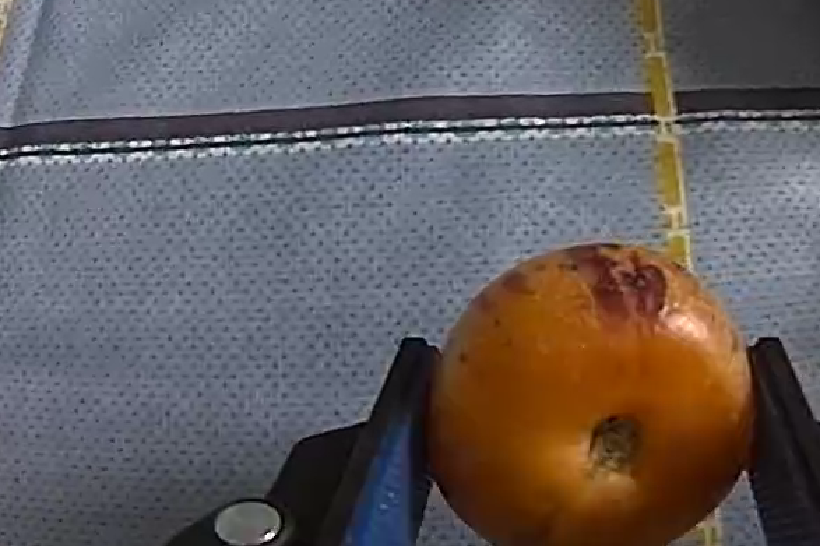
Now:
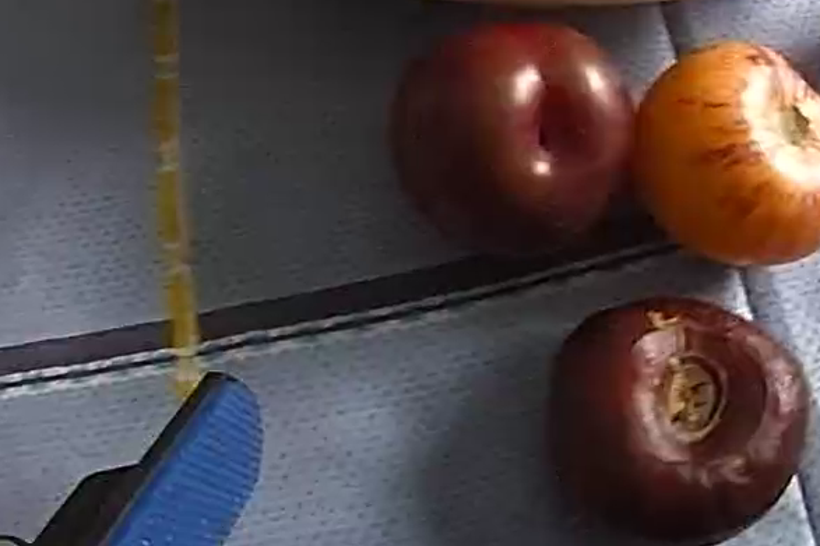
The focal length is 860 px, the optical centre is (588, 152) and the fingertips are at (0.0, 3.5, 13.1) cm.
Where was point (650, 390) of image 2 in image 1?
out of view
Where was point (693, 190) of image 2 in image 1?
out of view
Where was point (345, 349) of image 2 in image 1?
[801, 136]
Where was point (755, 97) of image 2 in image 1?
out of view
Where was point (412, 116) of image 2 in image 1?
out of view
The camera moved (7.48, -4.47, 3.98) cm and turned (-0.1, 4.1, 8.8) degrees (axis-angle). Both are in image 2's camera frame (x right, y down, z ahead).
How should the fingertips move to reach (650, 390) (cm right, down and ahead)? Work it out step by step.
Match in image 1: out of view, so can't triangulate
Depth ≈ 12.8 cm
Right of the camera ≈ 1.0 cm
Down from the camera ≈ 3.7 cm
Offset = (right, down, depth) − fingertips = (1.0, 3.7, 12.8) − (0.0, 3.5, 13.1) = (1.0, 0.2, -0.3) cm
Between the fingers? yes
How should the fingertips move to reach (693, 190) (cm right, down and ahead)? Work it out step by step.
Match in image 1: out of view, so can't triangulate
Depth ≈ 13.8 cm
Right of the camera = (x − centre x) × depth ÷ focal length = (693 − 588) × 13.8 ÷ 860 = 1.7 cm
Down from the camera = (y − centre y) × depth ÷ focal length = (190 − 152) × 13.8 ÷ 860 = 0.6 cm
Offset = (right, down, depth) − fingertips = (1.7, 0.6, 13.8) − (0.0, 3.5, 13.1) = (1.7, -2.9, 0.7) cm
Between the fingers? no
